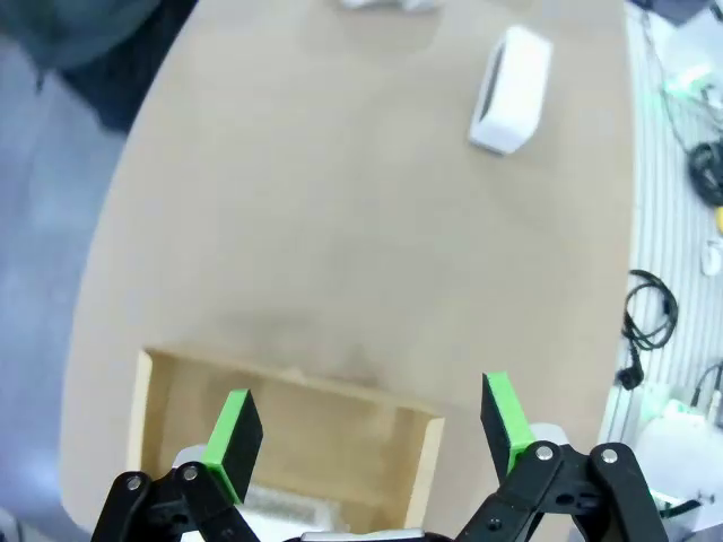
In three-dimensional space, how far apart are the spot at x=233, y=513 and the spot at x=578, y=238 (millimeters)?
451 mm
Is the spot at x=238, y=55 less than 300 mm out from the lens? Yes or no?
no
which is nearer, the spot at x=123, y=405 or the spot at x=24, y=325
the spot at x=123, y=405
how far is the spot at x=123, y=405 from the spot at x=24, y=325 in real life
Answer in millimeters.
1346 mm
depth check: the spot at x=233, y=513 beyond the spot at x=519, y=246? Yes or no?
no
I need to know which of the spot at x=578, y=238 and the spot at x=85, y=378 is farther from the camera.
the spot at x=578, y=238
